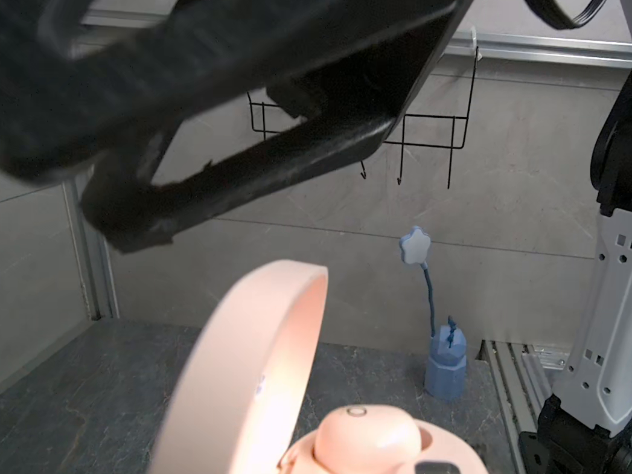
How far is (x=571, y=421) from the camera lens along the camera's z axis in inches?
13.84

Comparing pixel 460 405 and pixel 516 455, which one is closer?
pixel 516 455

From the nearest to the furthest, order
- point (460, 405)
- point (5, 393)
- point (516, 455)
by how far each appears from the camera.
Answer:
point (516, 455)
point (460, 405)
point (5, 393)

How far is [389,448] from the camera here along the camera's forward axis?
74mm

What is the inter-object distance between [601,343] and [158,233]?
0.366 meters

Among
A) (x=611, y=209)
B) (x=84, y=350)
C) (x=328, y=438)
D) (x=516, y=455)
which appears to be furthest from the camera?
(x=84, y=350)

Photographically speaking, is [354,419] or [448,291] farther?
[448,291]

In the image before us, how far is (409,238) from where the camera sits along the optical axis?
1.664 ft

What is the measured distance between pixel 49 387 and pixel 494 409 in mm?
646

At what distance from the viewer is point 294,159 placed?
0.111 m

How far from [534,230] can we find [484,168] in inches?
5.31

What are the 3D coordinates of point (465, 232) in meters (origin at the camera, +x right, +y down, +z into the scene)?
(0.260, -0.008, 0.665)

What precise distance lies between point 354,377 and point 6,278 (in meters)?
0.535

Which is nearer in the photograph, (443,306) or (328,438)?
(328,438)

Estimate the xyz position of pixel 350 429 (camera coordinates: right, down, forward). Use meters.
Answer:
(0.007, 0.035, 0.077)

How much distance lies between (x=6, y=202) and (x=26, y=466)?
0.350 meters

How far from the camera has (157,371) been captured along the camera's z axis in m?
0.677

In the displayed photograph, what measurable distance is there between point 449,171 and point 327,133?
0.574 m

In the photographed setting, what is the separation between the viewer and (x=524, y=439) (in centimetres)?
50.0

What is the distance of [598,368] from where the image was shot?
12.57 inches

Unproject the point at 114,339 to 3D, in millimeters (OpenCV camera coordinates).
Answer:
(-330, 163, 756)

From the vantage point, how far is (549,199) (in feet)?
2.020

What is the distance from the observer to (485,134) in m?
0.609
